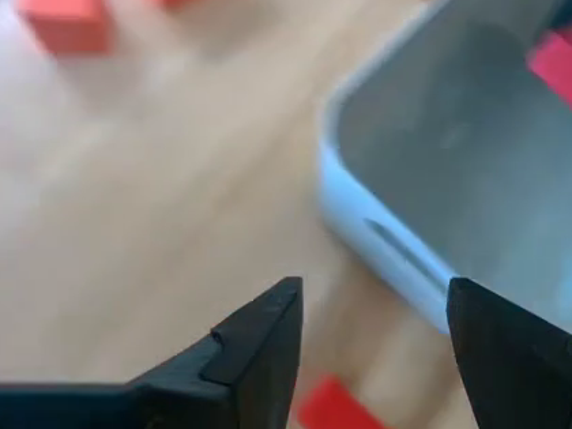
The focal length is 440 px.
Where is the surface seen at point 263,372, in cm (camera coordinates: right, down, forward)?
(-0.3, 2.4, 6.8)

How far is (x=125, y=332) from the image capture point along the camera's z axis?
0.708 ft

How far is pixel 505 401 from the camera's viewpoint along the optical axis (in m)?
0.074

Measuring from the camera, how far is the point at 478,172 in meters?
0.248

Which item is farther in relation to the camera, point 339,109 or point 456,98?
point 456,98

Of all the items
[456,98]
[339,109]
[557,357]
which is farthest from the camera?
[456,98]

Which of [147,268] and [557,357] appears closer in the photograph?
[557,357]

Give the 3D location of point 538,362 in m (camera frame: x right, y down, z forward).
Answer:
(0.040, 0.023, 0.064)

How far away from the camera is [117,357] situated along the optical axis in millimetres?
213

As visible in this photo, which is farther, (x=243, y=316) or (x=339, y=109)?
(x=339, y=109)

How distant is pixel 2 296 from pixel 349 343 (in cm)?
16.3

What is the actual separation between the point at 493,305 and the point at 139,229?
0.602ft

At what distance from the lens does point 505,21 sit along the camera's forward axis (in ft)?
0.861

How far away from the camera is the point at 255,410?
65 mm

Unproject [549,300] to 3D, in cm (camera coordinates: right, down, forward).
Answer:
(14.9, 4.9, 23.1)

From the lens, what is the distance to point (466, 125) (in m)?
0.255

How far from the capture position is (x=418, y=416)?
0.703 feet

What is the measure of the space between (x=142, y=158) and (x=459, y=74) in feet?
0.625

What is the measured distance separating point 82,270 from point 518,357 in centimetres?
20.3

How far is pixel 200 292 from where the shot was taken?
0.222 m

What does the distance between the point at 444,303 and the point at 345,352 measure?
5.9cm

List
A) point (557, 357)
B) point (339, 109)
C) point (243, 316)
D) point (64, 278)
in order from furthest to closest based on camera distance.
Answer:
point (64, 278) → point (339, 109) → point (243, 316) → point (557, 357)

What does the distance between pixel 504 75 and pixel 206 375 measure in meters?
0.276
